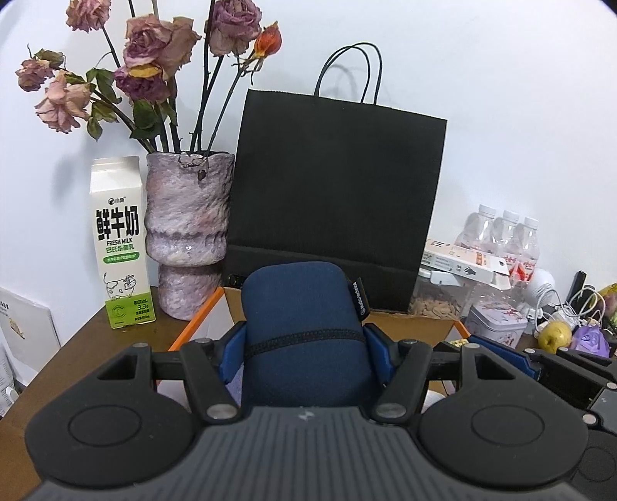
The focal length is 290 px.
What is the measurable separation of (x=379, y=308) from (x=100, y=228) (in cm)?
38.1

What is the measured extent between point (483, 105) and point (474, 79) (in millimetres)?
48

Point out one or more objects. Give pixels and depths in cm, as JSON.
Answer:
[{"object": "brown table", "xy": [77, 347], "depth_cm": 28.2}, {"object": "black paper bag", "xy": [339, 200], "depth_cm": 34.0}, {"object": "cardboard box", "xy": [417, 322], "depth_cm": 35.7}, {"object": "navy pouch", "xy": [303, 308], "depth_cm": 14.1}, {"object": "milk carton", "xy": [122, 247], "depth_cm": 31.5}]

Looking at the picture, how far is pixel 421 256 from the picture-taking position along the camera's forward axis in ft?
1.145

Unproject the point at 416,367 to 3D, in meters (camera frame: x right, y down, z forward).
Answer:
(0.034, 0.034, 0.080)

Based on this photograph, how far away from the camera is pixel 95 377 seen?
0.062 m

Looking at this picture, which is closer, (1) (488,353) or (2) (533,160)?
(1) (488,353)

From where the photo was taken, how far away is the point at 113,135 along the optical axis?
1.330ft

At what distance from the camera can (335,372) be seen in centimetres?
11.5

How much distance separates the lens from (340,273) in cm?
16.9

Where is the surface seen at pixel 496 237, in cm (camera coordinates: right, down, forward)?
(35.3, -3.6, 45.2)

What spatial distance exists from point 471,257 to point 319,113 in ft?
0.952

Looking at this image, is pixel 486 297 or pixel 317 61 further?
pixel 486 297

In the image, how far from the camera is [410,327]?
36.0 cm

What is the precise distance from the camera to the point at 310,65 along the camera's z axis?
37.7 centimetres

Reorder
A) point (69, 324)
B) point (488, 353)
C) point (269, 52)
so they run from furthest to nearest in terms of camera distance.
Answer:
1. point (69, 324)
2. point (269, 52)
3. point (488, 353)

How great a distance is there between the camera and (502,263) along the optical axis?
364 mm

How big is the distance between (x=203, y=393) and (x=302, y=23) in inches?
19.66
